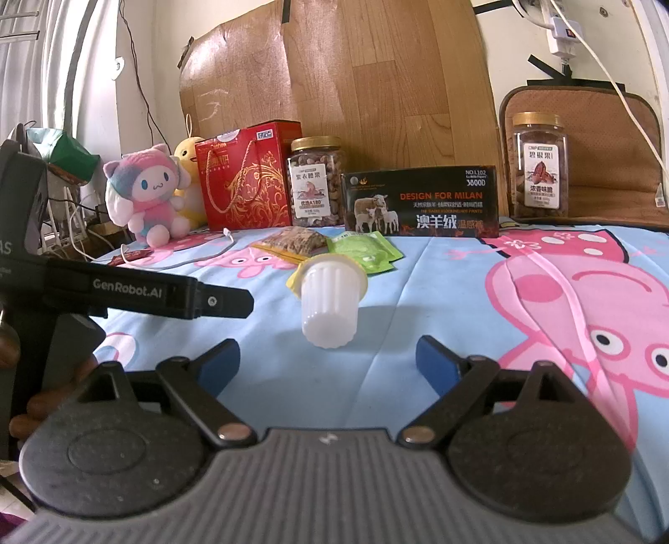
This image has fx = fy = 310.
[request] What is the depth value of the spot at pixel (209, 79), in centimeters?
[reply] 64.6cm
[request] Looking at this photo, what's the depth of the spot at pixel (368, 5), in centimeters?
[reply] 44.7cm
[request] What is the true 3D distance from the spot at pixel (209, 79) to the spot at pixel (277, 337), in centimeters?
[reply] 74.7cm
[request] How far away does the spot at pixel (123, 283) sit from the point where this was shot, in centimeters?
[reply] 11.7cm
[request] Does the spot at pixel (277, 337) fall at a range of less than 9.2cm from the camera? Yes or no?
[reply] No
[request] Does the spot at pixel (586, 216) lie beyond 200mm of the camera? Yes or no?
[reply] Yes
